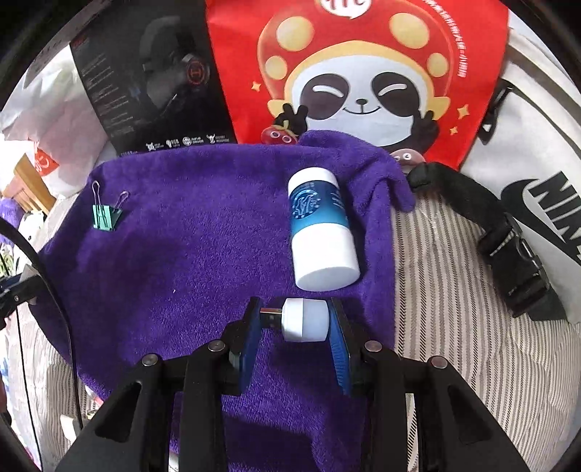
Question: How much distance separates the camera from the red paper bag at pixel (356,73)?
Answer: It's roughly 11.9 centimeters from the lens.

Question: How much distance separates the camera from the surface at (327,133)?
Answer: It's roughly 15.4 centimeters from the lens.

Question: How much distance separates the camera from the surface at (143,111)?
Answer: It's roughly 17.8 centimeters from the lens.

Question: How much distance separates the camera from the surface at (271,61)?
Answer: It's roughly 12.3 centimeters from the lens.

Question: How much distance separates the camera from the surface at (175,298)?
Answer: It's roughly 13.8 centimeters from the lens.

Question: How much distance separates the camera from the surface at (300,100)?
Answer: It's roughly 14.6 centimeters from the lens.

